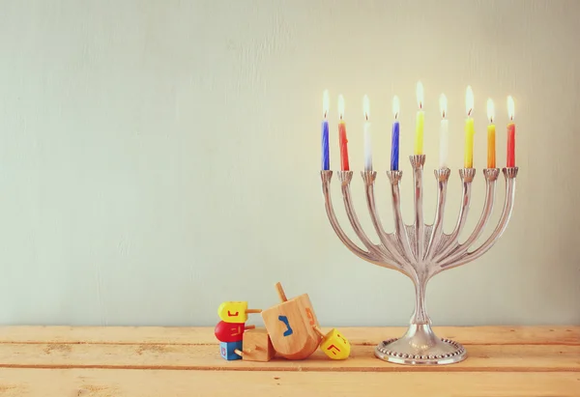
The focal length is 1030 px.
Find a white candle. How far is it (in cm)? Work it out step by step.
Position in the image: (367, 135)
Edge pixels: (365, 96), (368, 170)
Size in the image = sqrt((368 - 365)^2 + (170 - 96)^2) = 74 px
Real size: about 8.0 cm
Distance from the camera = focal length * real size / size in the image = 1030 * 8.0 / 74 = 111.4 cm
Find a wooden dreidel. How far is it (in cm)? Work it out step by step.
Position in the image: (292, 326)
Edge pixels: (279, 283), (301, 358)
Size in the image = sqrt((301 - 279)^2 + (358 - 283)^2) = 78 px
Real size: about 8.3 cm
Distance from the camera = focal length * real size / size in the image = 1030 * 8.3 / 78 = 109.6 cm
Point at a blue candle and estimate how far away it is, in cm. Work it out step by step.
Position in the image: (325, 132)
Edge pixels: (325, 90), (326, 170)
Size in the image = sqrt((326 - 325)^2 + (170 - 90)^2) = 80 px
Real size: about 8.7 cm
Distance from the camera = focal length * real size / size in the image = 1030 * 8.7 / 80 = 112.0 cm
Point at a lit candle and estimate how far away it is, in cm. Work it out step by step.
Position in the image: (469, 128)
Edge pixels: (469, 86), (469, 167)
Size in the image = 167 - 86 = 81 px
Real size: about 8.7 cm
Distance from the camera = focal length * real size / size in the image = 1030 * 8.7 / 81 = 110.6 cm
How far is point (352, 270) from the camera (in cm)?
128.1
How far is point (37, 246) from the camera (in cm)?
130.6
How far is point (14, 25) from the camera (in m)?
1.297
